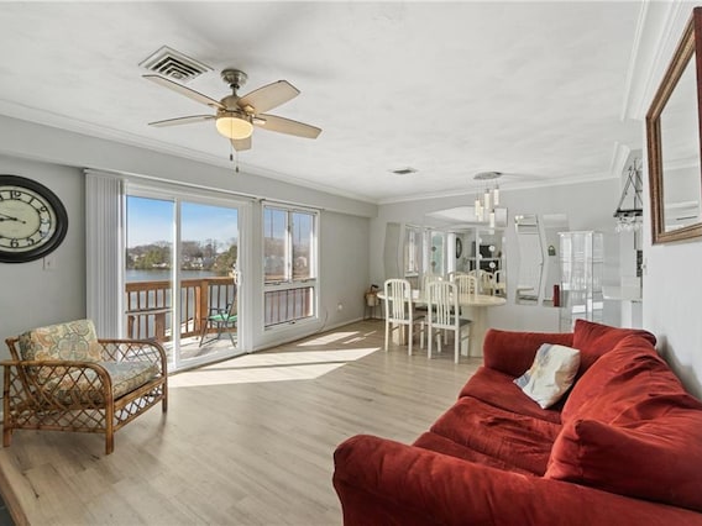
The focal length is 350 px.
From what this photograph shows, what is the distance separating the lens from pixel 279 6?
1.56 metres

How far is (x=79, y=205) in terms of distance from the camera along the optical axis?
3038mm

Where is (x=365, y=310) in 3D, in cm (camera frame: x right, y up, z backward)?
(27, -96, -713)

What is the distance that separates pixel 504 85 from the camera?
7.71 ft

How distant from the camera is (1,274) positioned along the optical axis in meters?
2.64

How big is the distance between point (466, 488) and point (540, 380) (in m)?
1.53

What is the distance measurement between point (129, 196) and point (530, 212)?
546 centimetres

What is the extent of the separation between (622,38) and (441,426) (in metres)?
2.18

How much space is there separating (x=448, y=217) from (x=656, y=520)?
579cm

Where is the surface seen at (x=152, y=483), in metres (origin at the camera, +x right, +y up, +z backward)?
(-1.13, -1.25, -1.95)

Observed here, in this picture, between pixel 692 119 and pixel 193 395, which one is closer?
pixel 692 119

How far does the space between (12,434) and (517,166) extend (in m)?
5.51

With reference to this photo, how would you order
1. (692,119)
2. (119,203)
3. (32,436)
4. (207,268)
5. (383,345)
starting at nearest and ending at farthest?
1. (692,119)
2. (32,436)
3. (119,203)
4. (207,268)
5. (383,345)

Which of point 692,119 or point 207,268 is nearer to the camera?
point 692,119

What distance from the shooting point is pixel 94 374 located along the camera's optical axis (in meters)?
2.43

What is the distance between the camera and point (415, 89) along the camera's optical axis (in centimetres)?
237

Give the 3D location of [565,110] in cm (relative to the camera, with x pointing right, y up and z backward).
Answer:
(164, 118, -279)

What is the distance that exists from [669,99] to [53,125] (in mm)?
3955

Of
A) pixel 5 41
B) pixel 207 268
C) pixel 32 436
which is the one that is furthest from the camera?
pixel 207 268

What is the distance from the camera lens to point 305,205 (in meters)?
5.40

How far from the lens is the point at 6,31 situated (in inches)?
66.1

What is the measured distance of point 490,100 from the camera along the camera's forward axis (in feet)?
8.43

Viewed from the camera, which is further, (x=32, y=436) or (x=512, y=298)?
(x=512, y=298)
